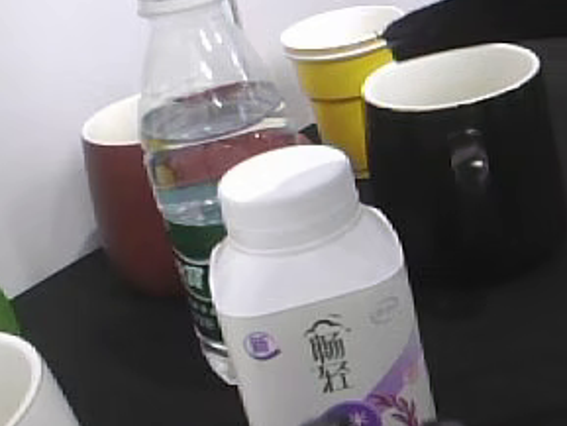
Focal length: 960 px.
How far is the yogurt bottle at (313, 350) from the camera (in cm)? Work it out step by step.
Actual span ≈ 5.3 cm
Opposite edges: (234, 372), (416, 322)
Span in pixels = √((416 − 234)² + (372 − 322)²) = 189 px
Distance from the camera = focal length × actual span ÷ span in pixels = 960 × 5.3 ÷ 189 = 26.9 cm
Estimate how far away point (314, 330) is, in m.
0.259
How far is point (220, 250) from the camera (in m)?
0.280
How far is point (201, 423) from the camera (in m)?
0.357
